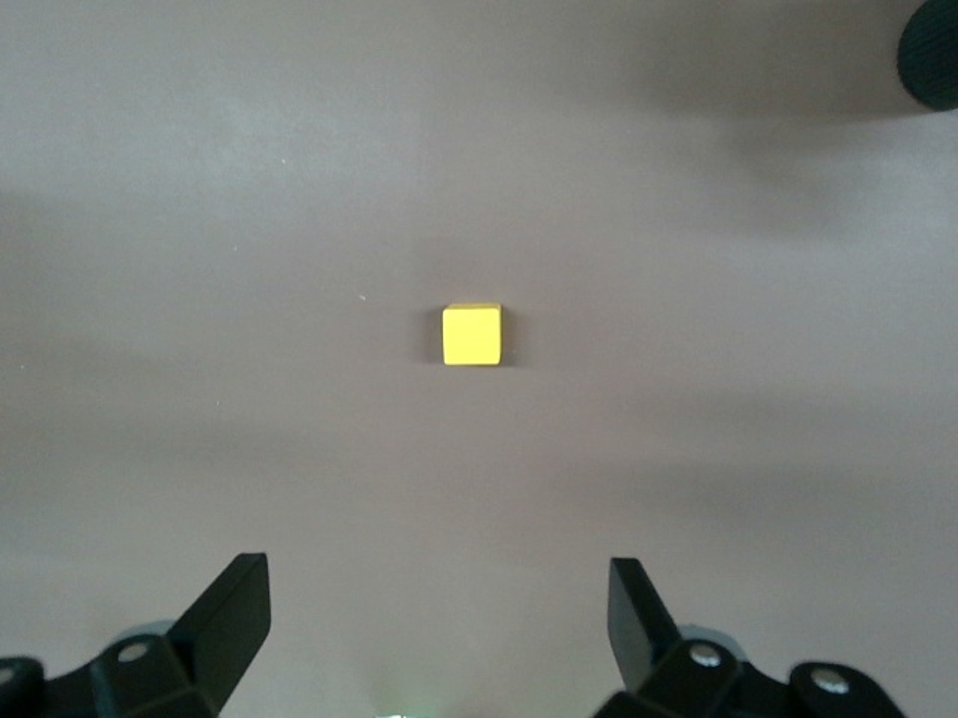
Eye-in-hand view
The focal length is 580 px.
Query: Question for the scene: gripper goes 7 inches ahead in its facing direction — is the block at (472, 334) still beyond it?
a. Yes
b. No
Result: a
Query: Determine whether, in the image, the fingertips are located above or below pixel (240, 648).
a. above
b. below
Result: a
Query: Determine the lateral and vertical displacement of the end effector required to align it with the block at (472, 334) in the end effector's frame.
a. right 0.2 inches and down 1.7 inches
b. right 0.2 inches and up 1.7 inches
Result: b
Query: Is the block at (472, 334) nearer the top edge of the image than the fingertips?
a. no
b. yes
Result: b
